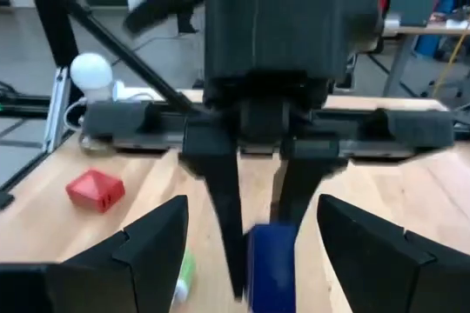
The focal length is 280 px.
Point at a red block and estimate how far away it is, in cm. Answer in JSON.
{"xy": [97, 189], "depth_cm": 35.2}
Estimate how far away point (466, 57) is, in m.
2.34
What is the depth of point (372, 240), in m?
0.07
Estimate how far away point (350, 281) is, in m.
0.08
